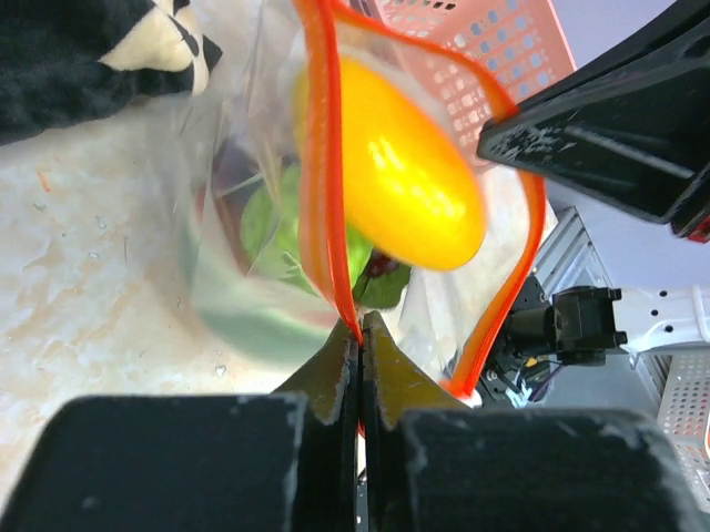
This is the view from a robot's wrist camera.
depth reading for the surface at (520,144) (meters) ... 0.177
the surface at (520,130) z-depth (meters) ... 0.172
the surface at (419,171) depth (meters) ... 0.169
depth of the surface at (529,47) (meters) ... 0.484
the surface at (124,376) depth value (meters) ... 0.312
